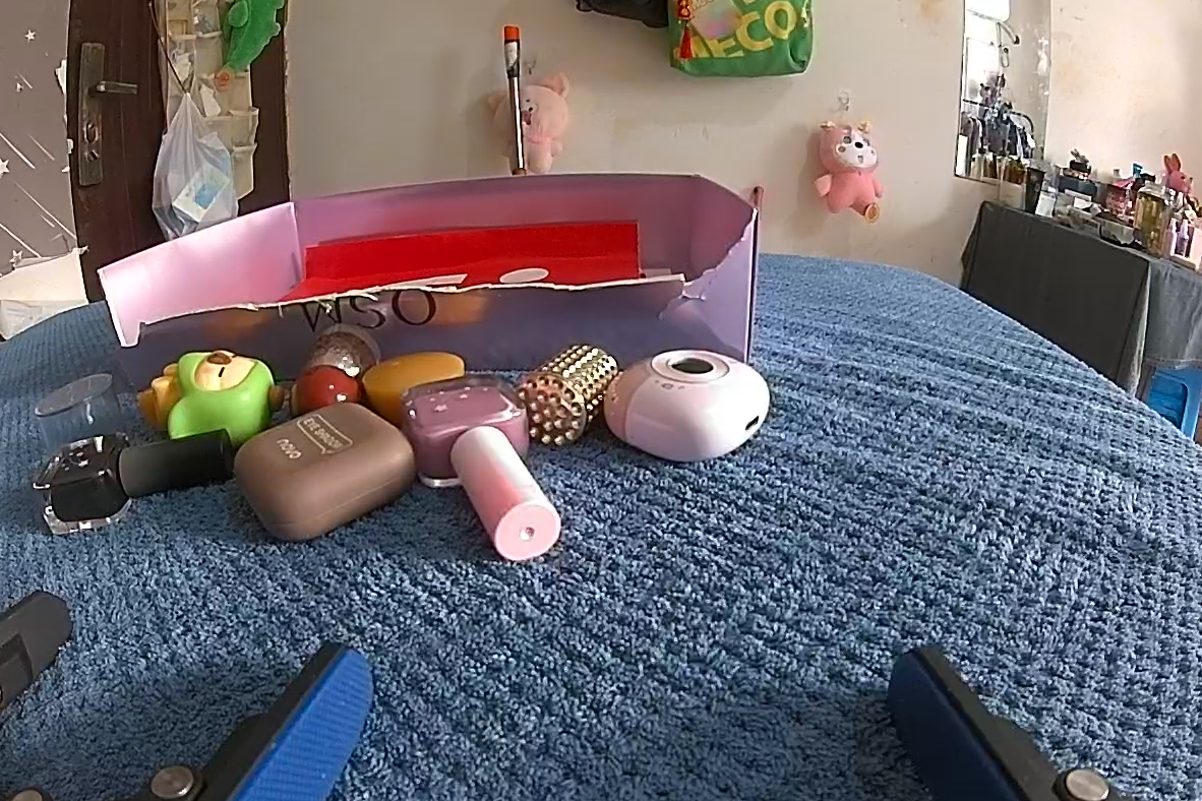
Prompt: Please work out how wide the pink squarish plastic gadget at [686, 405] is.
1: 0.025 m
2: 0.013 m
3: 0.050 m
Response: 3

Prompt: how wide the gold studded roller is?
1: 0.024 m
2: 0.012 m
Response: 1

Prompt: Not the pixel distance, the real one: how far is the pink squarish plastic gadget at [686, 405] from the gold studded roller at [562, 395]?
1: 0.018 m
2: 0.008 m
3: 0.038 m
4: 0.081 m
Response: 3

